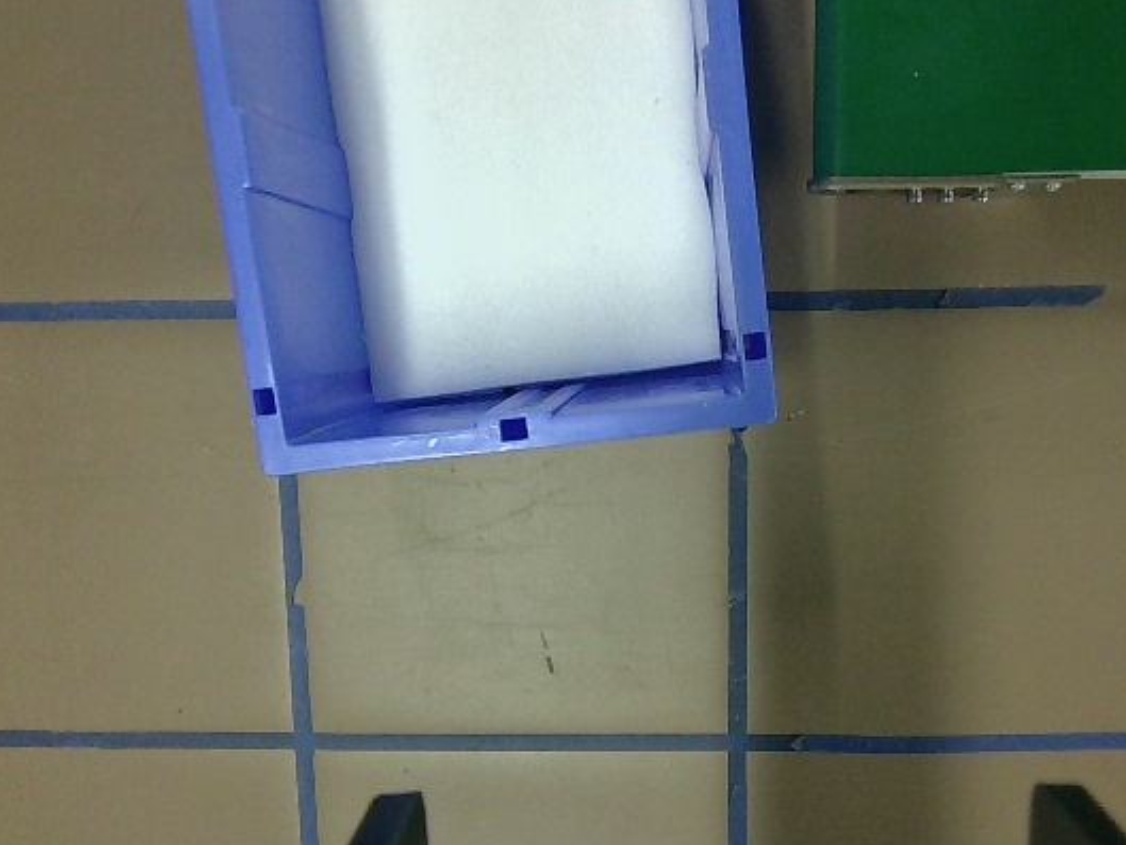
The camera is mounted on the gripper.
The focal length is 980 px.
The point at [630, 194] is 3.4 centimeters above the table.
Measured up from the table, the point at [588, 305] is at 3.5 centimeters.
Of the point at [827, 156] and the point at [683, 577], the point at [827, 156] is higher.
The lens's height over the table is 50.9 centimeters.
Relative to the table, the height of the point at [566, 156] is 3.5 centimeters.
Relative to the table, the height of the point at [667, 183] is 3.4 centimeters.
